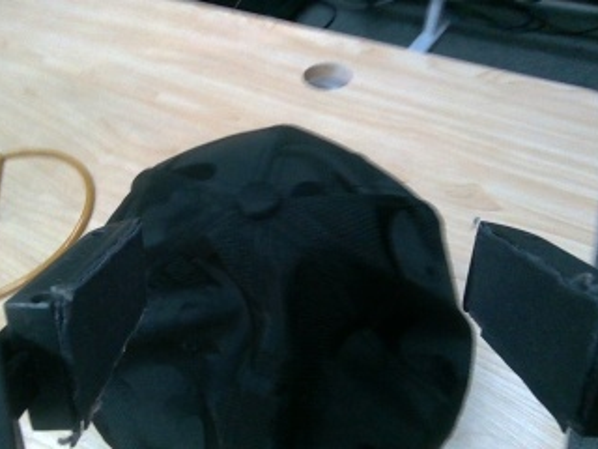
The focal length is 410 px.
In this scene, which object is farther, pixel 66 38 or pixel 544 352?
pixel 66 38

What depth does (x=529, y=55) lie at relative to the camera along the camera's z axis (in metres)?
1.660

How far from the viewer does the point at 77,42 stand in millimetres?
485

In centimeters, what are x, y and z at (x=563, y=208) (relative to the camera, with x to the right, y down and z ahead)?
(19.2, -1.2, 31.3)

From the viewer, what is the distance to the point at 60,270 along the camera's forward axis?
2.65 inches

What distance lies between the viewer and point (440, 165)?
343 millimetres

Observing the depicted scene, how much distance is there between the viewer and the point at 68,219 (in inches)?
12.04

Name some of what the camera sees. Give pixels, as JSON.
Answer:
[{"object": "cap", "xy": [290, 300]}]

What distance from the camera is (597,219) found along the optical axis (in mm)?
306

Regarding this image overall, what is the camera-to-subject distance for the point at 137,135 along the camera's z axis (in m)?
0.372

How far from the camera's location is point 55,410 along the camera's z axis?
6.2cm

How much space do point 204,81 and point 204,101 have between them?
0.039m

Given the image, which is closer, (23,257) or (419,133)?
(23,257)

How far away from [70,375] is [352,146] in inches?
12.69

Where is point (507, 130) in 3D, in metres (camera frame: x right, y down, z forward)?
(0.181, -0.083, 0.370)

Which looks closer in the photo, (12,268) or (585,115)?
(12,268)

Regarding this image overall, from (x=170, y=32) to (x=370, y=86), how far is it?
26.7 cm

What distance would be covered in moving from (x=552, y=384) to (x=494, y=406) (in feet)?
0.582
